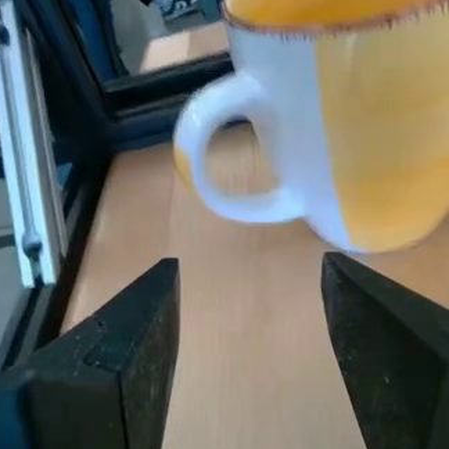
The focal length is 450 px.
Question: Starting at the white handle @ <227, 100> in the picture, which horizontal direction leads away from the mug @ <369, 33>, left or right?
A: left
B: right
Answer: A: left

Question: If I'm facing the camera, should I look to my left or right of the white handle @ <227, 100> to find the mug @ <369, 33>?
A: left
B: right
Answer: A: left

